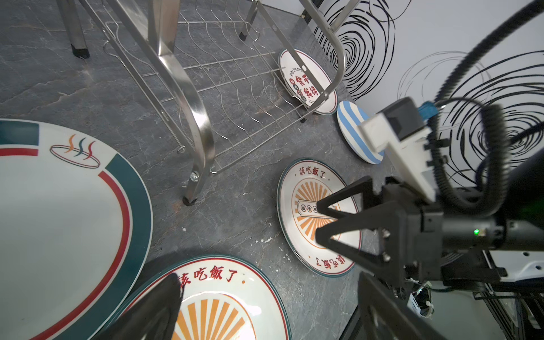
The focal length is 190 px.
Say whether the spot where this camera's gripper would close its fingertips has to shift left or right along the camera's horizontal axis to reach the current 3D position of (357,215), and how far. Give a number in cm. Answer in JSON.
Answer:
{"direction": "right", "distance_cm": 8.1}

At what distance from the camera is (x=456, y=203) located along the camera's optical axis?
6.71 inches

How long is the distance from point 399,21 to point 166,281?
78.6 centimetres

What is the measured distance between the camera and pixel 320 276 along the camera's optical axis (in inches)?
12.30

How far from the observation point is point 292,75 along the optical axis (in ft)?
1.61

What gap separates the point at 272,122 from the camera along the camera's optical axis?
0.39 m

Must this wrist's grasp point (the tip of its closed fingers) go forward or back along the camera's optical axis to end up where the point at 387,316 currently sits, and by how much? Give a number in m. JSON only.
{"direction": "back", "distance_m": 0.023}

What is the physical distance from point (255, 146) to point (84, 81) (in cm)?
24.0

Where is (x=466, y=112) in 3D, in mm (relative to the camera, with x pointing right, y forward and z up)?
(529, 512, 150)

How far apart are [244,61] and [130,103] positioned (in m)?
0.25

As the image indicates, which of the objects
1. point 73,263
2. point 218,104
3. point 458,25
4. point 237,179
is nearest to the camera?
point 73,263

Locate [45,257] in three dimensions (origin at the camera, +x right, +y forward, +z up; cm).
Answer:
(-19.5, 16.5, -6.9)

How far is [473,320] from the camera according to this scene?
505 millimetres

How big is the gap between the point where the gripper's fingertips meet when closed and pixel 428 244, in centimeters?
14.5

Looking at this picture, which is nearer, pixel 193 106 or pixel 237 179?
pixel 193 106

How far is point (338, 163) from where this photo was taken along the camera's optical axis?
0.46m

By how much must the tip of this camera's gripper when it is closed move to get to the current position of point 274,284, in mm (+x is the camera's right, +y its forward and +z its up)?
(7, 174, -97)

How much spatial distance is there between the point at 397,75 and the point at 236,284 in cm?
70.4

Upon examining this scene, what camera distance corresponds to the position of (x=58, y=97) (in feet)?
0.71

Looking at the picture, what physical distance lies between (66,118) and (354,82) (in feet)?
2.49

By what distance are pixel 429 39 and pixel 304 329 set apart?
0.72 meters

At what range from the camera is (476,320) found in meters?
0.51

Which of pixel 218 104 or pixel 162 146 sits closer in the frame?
pixel 162 146

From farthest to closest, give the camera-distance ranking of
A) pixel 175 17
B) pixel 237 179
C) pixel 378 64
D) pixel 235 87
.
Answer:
pixel 378 64 > pixel 235 87 > pixel 237 179 > pixel 175 17

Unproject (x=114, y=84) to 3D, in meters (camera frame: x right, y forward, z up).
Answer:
(-0.210, 0.257, 0.111)

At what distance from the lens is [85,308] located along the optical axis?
16.1 centimetres

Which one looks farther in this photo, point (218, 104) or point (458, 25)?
point (458, 25)
